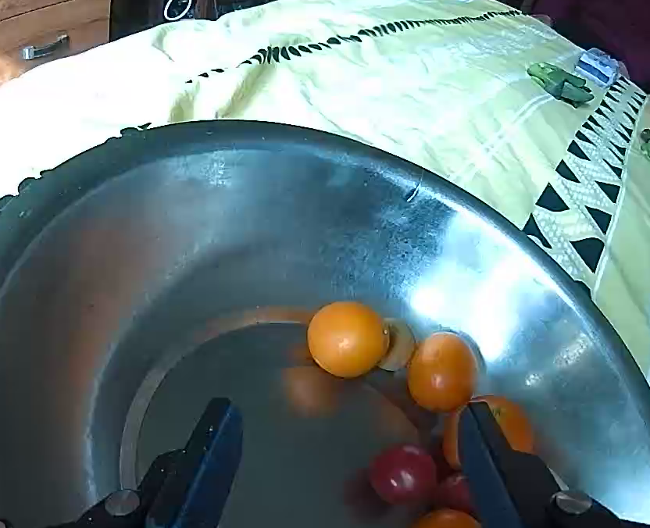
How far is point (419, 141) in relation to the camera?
430mm

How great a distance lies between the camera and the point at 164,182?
181 millimetres

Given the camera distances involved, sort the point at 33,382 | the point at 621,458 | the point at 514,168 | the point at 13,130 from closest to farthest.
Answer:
the point at 33,382 → the point at 621,458 → the point at 13,130 → the point at 514,168

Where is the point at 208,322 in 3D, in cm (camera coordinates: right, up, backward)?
(-5.4, -2.7, -21.8)

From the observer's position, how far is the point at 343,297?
0.25 meters

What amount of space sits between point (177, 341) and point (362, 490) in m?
0.10

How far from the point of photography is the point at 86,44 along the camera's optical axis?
0.90 meters

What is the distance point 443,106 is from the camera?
0.50 metres

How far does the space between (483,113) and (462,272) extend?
1.096 feet

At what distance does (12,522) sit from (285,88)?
41.3cm

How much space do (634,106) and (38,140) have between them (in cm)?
103.5

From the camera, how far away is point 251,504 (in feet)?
0.57

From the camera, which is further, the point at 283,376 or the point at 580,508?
the point at 283,376

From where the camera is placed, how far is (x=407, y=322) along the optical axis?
0.833ft

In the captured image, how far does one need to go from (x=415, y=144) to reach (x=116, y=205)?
318 millimetres

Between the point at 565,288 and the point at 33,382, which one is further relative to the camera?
the point at 565,288

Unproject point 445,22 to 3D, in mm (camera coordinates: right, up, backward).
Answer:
(206, 430, -754)

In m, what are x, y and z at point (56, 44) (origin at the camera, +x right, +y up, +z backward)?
(-0.580, 0.475, -0.838)

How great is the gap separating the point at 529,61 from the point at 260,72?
0.56 meters

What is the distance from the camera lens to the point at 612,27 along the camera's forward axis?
118.4 centimetres

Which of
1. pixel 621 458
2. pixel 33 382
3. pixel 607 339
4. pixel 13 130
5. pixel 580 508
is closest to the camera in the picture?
pixel 580 508

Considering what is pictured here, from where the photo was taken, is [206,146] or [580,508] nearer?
[580,508]

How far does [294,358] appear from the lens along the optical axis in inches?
9.08
